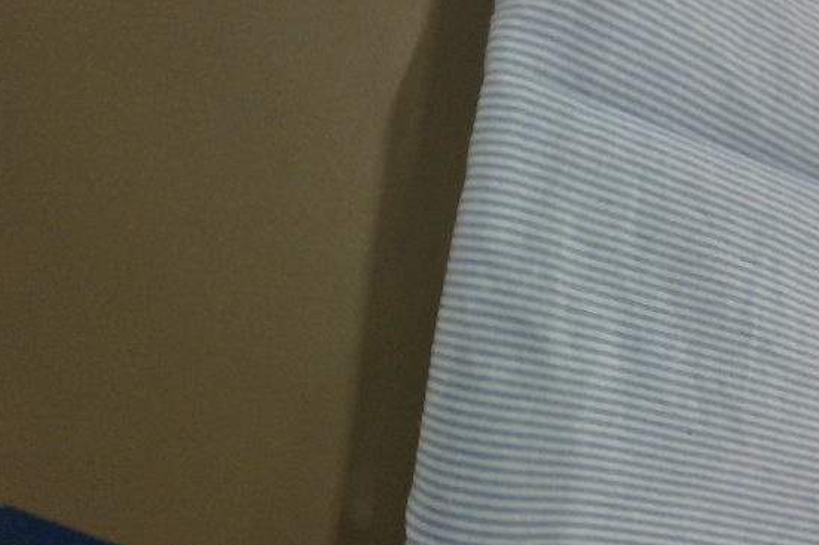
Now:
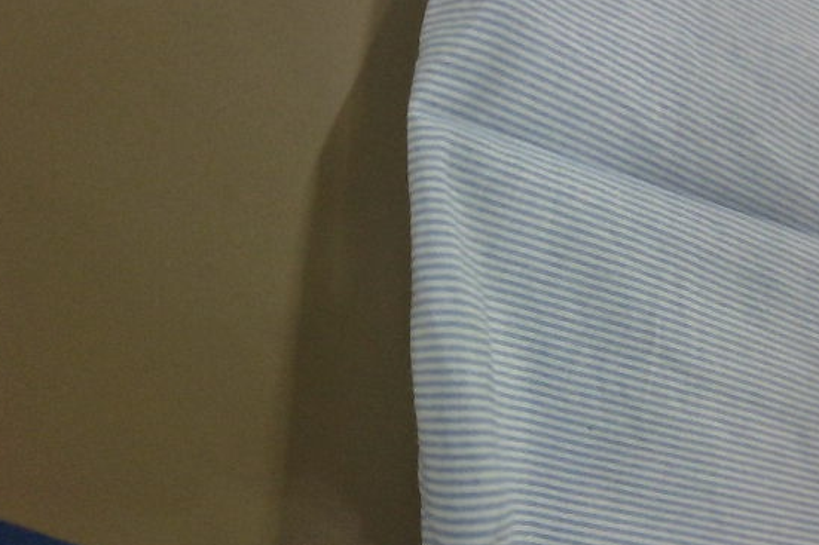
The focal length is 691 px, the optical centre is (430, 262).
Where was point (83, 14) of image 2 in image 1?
out of view
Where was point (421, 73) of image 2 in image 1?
[498, 29]
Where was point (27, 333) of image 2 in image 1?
[67, 312]
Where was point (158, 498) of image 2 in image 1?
[209, 496]
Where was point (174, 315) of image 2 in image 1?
[227, 295]
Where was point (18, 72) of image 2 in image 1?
[59, 25]
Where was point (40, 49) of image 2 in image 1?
[83, 1]
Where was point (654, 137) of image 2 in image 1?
[751, 103]
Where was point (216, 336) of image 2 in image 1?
[272, 318]
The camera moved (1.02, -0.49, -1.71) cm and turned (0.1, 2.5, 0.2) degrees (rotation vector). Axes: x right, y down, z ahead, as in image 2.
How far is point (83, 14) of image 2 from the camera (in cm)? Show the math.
In image 1: out of view, so can't triangulate
Depth by eye ≈ 15.6 cm
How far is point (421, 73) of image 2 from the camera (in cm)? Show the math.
In image 1: (498, 29)
Lens distortion: small
With the camera's turn undone = (498, 29) rotated by (-0.1, -2.5, -0.2) degrees = (467, 31)
Disparity in x = 467 − 421 = 46 px
Pixels from centre = 467 − 430 = 37 px
Depth = (focal length × move right − pixels from centre × move ahead) / disparity = (691 × 1.02 − 37 × (-1.71)) / 46 = (704.82 − (-63.27)) / 46 = 768.09 / 46 = 16.7 cm
